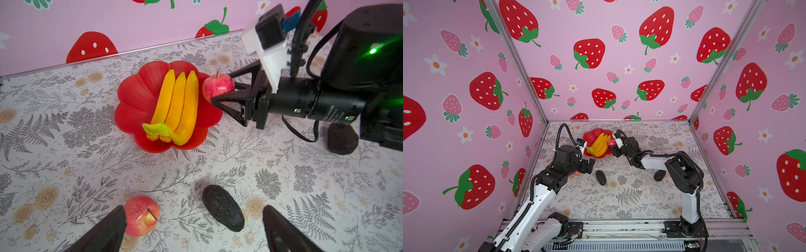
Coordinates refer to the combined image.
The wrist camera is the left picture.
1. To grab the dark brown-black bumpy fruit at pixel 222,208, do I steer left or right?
Right, that's it.
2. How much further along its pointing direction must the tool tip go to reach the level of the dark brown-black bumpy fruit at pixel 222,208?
4.1 inches or so.
